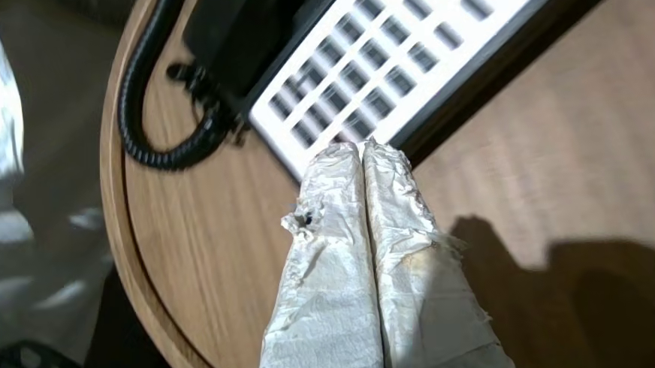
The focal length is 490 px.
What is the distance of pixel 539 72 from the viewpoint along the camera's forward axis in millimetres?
252

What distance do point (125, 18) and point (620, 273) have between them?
0.515m

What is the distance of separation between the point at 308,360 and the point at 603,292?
0.214m

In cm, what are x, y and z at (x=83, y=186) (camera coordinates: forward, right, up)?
(60.1, -30.8, -0.4)

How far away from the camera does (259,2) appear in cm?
24.7

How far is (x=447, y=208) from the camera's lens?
0.874 feet

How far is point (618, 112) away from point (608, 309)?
0.096 metres

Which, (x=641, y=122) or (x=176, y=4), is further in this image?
(x=176, y=4)

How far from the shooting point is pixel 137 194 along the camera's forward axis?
0.355 metres

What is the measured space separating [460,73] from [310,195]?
15.0 cm

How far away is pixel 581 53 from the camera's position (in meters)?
0.245

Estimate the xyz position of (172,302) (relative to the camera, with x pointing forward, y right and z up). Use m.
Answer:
(0.335, -0.109, -0.083)

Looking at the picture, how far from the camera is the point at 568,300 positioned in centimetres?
24.1

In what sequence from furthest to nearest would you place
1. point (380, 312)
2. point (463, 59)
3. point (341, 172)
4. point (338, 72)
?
point (338, 72), point (463, 59), point (341, 172), point (380, 312)

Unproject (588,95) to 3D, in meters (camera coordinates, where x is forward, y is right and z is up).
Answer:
(0.243, 0.130, 0.044)

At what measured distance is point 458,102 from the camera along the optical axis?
23.8 centimetres

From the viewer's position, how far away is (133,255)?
0.351 m

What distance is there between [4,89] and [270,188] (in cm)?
30.8

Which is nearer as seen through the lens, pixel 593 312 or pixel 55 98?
pixel 593 312

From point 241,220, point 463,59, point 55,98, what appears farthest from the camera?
point 55,98

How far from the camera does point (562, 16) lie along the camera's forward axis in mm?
250

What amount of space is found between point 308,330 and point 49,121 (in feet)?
1.799
